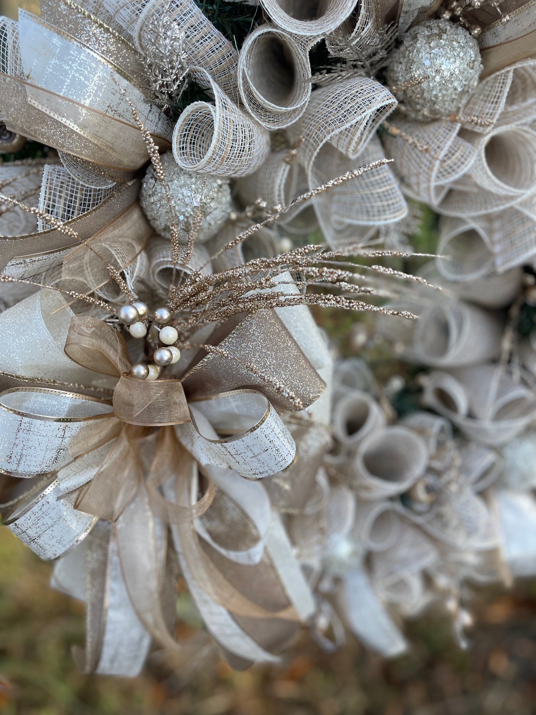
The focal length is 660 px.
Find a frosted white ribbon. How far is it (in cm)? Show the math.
Pixel: (248, 438)
Edge pixels: (175, 425), (295, 451)
Apparent span = √((295 − 175)² + (451 − 425)²) = 123 px
Actual span ≈ 9.3 cm
Depth = focal length × actual span ÷ apparent span = 660 × 9.3 ÷ 123 = 49.9 cm
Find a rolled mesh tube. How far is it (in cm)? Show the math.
Pixel: (219, 135)
Edge pixels: (186, 108), (256, 168)
Apparent span = √((256 − 186)² + (168 − 108)²) = 92 px
Actual span ≈ 7.0 cm
Depth = focal length × actual span ÷ apparent span = 660 × 7.0 ÷ 92 = 50.2 cm
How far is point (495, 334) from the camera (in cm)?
75.6
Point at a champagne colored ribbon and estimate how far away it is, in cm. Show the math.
Pixel: (264, 357)
Edge pixels: (196, 358), (317, 372)
Apparent span = √((317 − 196)² + (372 − 358)²) = 122 px
Actual span ≈ 9.3 cm
Depth = focal length × actual span ÷ apparent span = 660 × 9.3 ÷ 122 = 50.3 cm
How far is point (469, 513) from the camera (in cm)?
73.4
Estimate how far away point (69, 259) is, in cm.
49.8
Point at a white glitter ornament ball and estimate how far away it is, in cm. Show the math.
Pixel: (437, 65)
Edge pixels: (414, 109), (457, 25)
Apparent span = √((457 − 414)² + (109 − 25)²) = 94 px
Actual span ≈ 7.5 cm
Depth = focal length × actual span ÷ apparent span = 660 × 7.5 ÷ 94 = 52.7 cm
